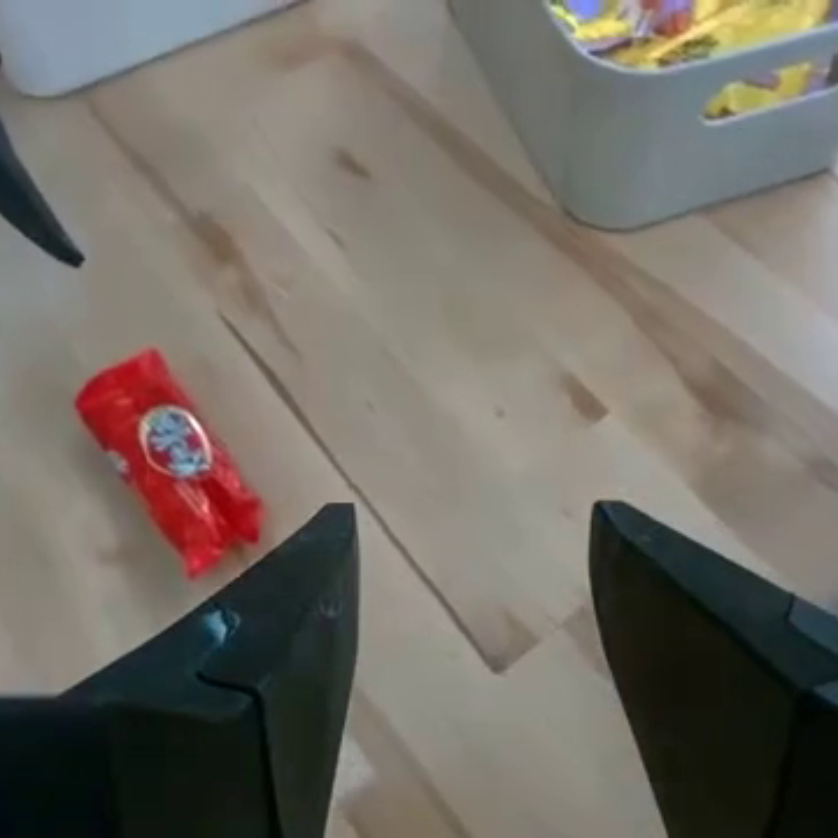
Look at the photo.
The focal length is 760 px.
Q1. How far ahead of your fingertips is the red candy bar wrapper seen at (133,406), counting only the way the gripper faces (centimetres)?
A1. 14.9 centimetres ahead.

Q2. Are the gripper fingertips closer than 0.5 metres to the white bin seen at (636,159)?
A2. Yep

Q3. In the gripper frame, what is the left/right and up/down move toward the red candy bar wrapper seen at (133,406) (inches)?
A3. Move the gripper 4.3 inches left and 1.3 inches down.

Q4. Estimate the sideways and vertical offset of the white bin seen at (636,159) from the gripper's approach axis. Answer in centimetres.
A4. To line the gripper up with the white bin seen at (636,159) in its own frame, it should move 6.2 centimetres right and 4.7 centimetres up.

